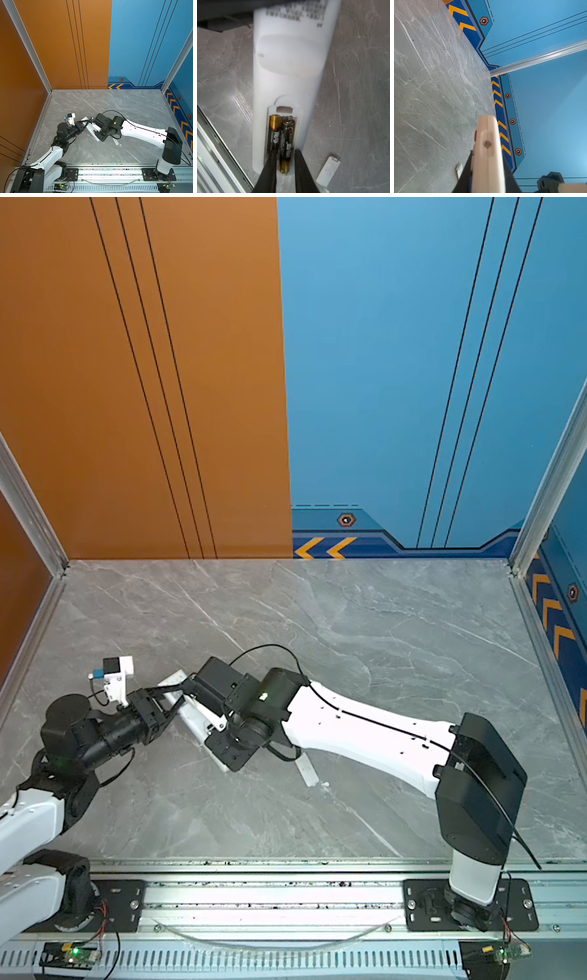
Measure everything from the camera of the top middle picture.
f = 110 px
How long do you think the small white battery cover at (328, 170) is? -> 6 centimeters
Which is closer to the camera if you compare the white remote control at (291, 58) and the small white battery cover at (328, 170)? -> the white remote control
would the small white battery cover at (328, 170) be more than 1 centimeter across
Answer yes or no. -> yes
